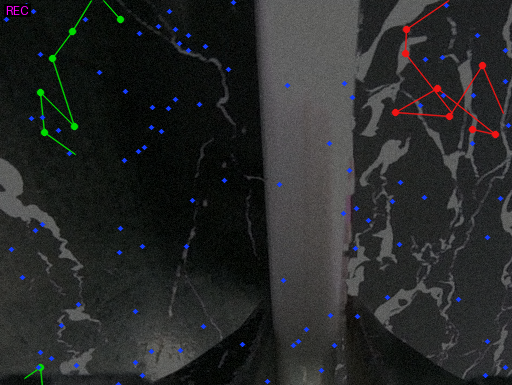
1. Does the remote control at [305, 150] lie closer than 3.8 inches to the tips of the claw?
yes
